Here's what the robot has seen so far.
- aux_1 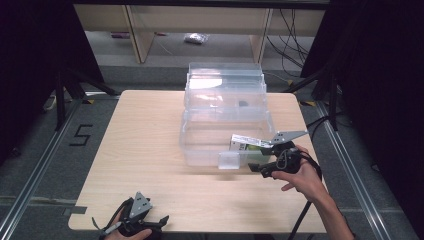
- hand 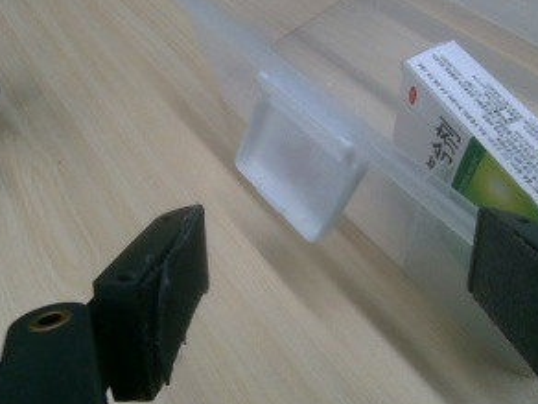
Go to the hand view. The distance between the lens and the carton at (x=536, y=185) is one hundred thirty-seven millimetres.
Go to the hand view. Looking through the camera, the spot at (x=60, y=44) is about three hundred ninety-eight millimetres away.
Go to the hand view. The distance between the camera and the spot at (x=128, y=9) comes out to four hundred eight millimetres.
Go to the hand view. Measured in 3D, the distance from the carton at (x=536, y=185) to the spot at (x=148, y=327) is one hundred thirty-eight millimetres.
